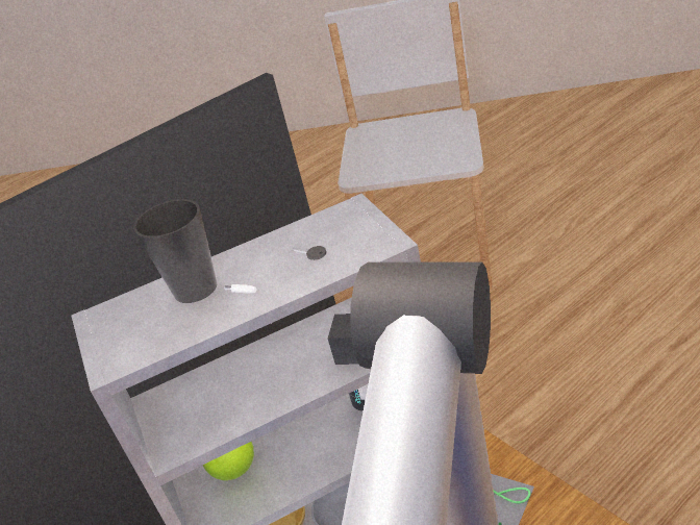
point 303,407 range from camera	95 cm
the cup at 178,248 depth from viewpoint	85 cm
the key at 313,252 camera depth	93 cm
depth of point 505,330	234 cm
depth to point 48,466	122 cm
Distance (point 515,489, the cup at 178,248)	65 cm
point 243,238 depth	131 cm
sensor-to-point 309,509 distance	119 cm
